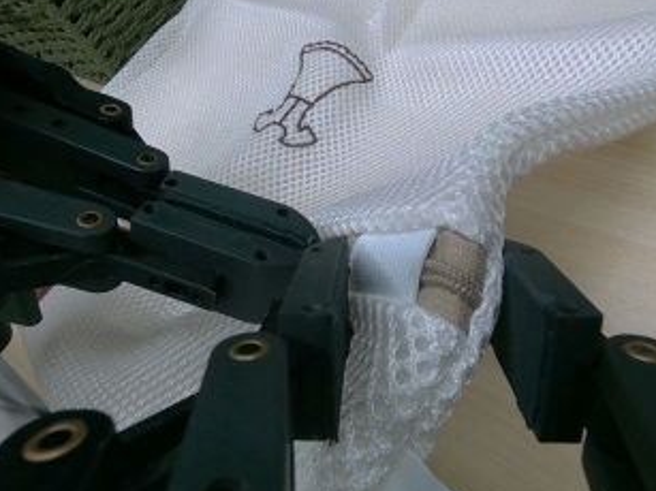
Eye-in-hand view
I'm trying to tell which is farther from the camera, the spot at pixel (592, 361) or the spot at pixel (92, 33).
The spot at pixel (92, 33) is the farther one.
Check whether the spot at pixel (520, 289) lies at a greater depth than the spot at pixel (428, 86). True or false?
false
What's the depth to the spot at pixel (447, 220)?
Close to 9.6 cm.
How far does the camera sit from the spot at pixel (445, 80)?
It's 24.1 cm away.
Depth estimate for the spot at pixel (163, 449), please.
It's roughly 6.5 cm from the lens.
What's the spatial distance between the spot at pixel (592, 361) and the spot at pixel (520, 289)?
I get 1.7 cm.
